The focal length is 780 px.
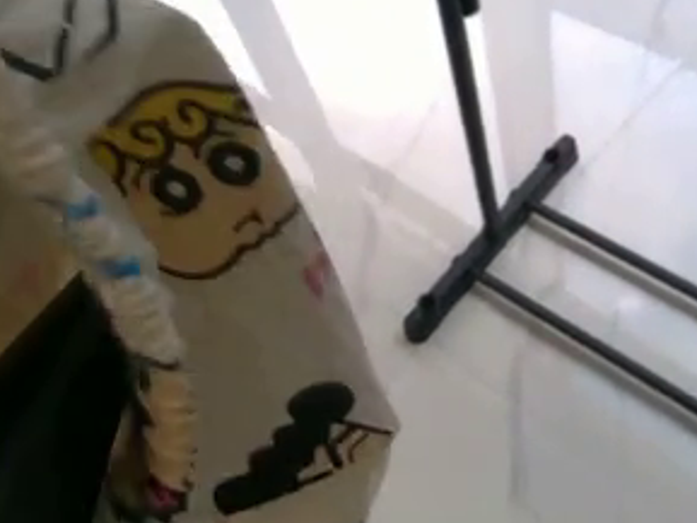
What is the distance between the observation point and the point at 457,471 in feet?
3.545

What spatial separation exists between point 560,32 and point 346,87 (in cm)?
40.8

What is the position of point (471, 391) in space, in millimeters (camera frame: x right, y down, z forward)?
(183, 191, 1136)

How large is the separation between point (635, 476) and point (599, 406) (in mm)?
107

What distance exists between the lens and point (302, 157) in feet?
4.712

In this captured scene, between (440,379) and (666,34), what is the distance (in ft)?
2.424

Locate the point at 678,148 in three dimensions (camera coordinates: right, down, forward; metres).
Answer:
(0.536, -0.183, 1.243)

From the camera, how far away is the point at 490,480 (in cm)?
106.3

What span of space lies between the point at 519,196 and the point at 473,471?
44.3 cm

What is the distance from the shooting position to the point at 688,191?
120.1 centimetres

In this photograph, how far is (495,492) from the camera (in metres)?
1.053

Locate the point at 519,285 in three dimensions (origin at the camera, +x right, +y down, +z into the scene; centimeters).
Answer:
(26.8, 3.8, 120.4)

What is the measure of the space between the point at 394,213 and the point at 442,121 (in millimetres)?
200

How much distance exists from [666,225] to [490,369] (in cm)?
35.6

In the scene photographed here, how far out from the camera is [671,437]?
1.025 m

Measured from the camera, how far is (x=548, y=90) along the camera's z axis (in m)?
1.371

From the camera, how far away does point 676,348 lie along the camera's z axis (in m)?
1.086

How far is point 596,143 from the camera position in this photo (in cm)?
129.3
